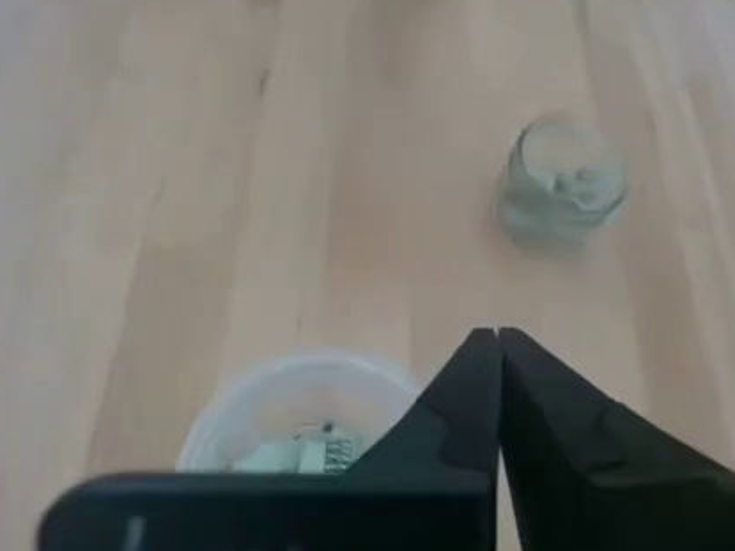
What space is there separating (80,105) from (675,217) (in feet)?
1.258

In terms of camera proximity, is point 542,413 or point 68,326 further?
point 68,326

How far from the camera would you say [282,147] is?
1.140 ft

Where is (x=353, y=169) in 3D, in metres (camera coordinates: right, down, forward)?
(-0.007, -0.064, 0.350)

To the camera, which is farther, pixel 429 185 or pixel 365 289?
pixel 429 185

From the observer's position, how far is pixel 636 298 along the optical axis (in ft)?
1.132

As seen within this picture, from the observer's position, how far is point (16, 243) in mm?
292

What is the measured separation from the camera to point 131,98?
1.127ft

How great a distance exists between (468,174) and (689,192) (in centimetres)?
17.4

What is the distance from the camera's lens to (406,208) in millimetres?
344

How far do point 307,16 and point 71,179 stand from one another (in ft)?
0.633

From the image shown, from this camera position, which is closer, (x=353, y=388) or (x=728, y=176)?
(x=353, y=388)

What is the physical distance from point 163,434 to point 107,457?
0.075 feet

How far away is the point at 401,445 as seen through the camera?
0.064m

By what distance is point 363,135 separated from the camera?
1.193ft

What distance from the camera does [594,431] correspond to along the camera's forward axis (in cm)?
6.4

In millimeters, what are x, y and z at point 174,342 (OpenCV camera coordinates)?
(-90, 32, 282)
